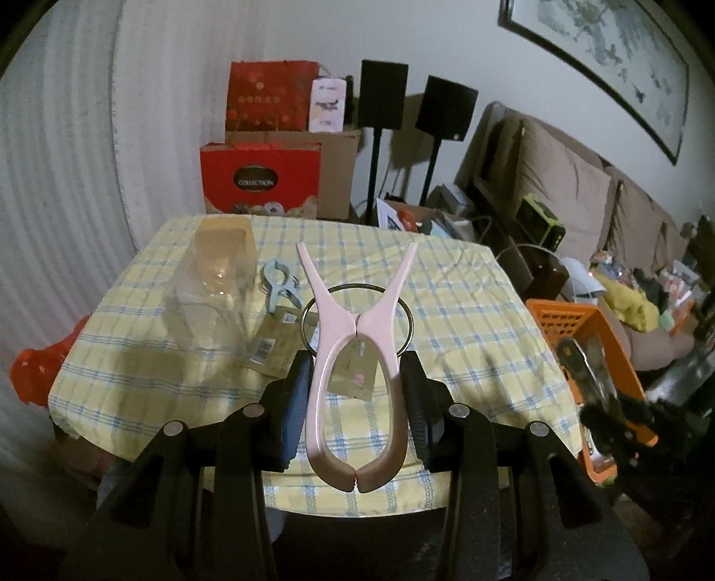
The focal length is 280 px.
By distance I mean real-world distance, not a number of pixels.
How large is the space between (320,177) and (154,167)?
456 mm

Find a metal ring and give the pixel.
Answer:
(357, 291)

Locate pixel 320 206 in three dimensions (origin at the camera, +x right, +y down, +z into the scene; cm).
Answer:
(-10.2, -24.0, 78.6)

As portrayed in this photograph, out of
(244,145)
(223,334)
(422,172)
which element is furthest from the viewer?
(422,172)

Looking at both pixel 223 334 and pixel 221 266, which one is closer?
pixel 223 334

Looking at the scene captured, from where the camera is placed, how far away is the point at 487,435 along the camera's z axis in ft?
0.200

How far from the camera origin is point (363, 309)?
311 mm

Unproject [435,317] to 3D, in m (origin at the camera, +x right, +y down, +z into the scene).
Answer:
(0.095, 0.035, 0.316)

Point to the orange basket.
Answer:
[594,326]

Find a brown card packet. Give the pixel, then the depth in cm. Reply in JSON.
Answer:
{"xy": [272, 344], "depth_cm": 25.5}

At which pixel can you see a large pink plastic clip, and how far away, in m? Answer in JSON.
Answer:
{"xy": [357, 352], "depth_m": 0.262}

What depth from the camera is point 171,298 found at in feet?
0.622

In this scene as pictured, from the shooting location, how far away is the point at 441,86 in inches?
28.27

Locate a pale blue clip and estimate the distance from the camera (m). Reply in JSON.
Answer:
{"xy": [279, 284], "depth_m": 0.322}

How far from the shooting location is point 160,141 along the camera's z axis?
1.158 feet

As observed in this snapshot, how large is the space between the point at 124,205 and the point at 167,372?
31.1 cm

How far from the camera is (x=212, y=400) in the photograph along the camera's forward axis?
20.0cm

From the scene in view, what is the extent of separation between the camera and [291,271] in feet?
1.069

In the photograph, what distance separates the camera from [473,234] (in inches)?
32.57

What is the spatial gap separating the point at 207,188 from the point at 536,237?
83.3 centimetres

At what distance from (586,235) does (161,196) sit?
136.7 centimetres

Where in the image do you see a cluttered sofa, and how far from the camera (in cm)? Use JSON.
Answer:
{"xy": [581, 196], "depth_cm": 77.9}

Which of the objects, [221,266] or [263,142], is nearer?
[221,266]
